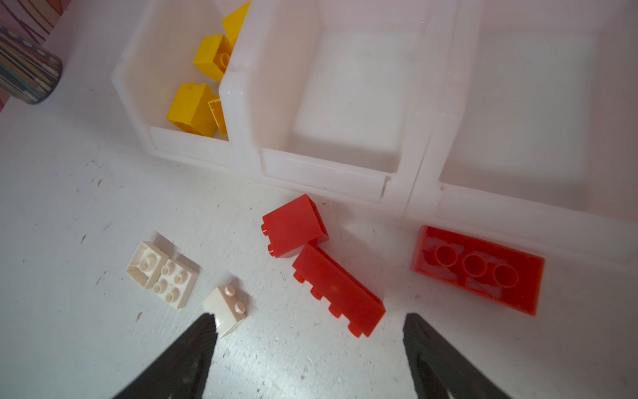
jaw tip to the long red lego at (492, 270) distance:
121 millimeters
